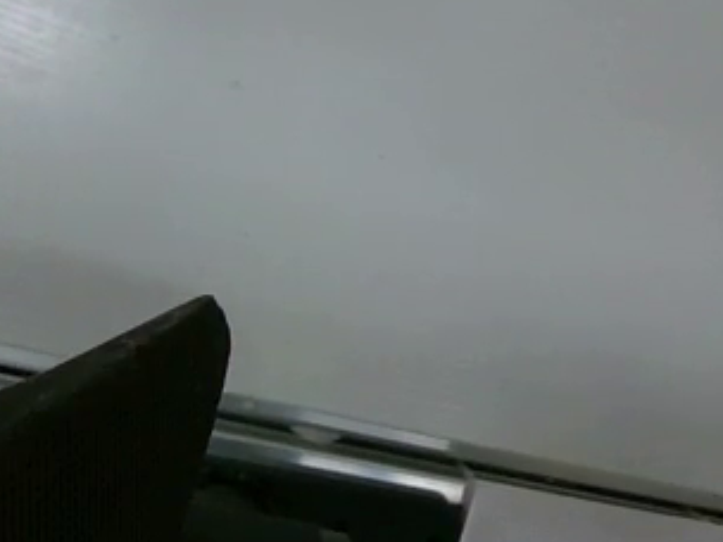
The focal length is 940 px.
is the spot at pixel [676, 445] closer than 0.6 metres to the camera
yep
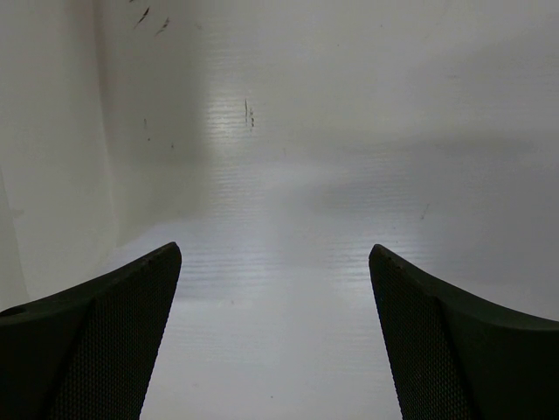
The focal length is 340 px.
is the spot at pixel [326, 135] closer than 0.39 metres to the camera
yep
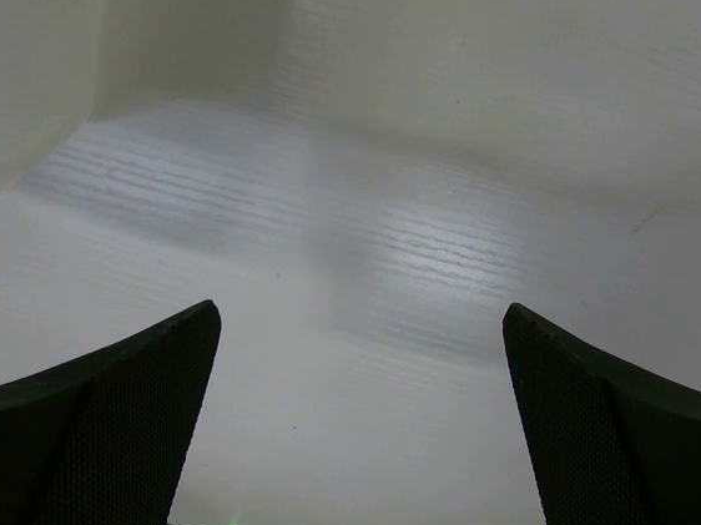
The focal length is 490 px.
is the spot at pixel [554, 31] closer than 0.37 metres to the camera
yep
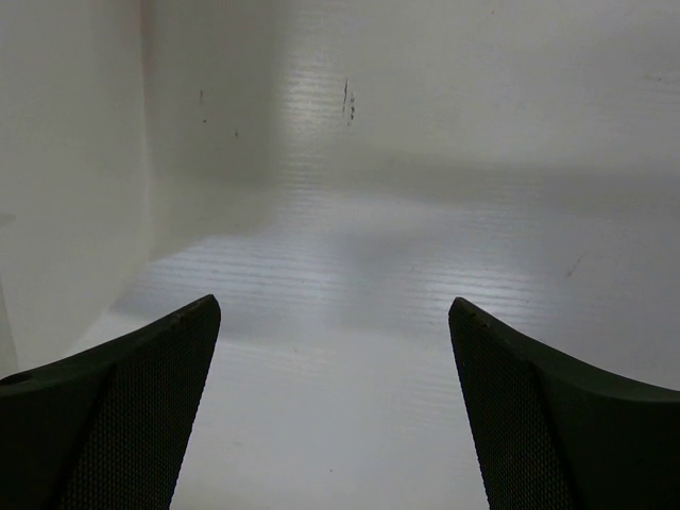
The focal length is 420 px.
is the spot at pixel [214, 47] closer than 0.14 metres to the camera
nope
